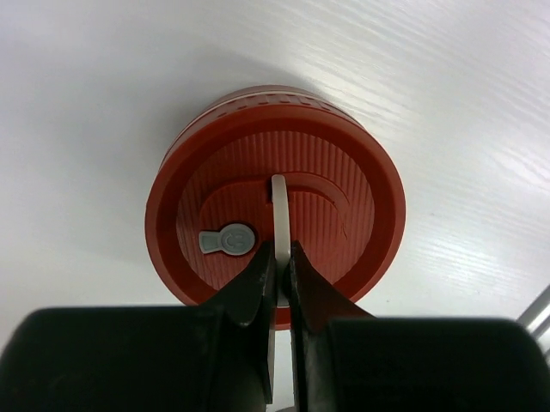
Q1. Give me the direct distance from the red lid @ column 344, row 197 to the spot at pixel column 70, row 281. (Unit: centimetres) Tell me briefly.
A1. My estimate is 19.4 cm.

Q2. Give me the direct distance from the spot at pixel column 528, row 263 to the spot at pixel column 52, row 326. (Unit: centimetres) Tell me briefly.
A2. My estimate is 30.5 cm.

Q3. Give me the direct distance from the spot at pixel column 204, row 134 to the spot at pixel column 268, row 28. (Unit: centimetres) Tell me briefly.
A3. My estimate is 7.8 cm.

Q4. Give me the direct distance from the spot at pixel column 382, row 260 to the spot at pixel column 39, row 71. (Unit: centimetres) Tell me briefly.
A4. My estimate is 19.0 cm.

Q5. Find the depth of the red lid @ column 344, row 197. (Unit: centimetres) Tell me briefly.
A5. The red lid @ column 344, row 197 sits about 14.2 cm away.

Q6. Give the depth of the spot at pixel column 52, row 326 relative to the camera. (Unit: centimetres) Tell me briefly.
A6. Roughly 3.4 cm.

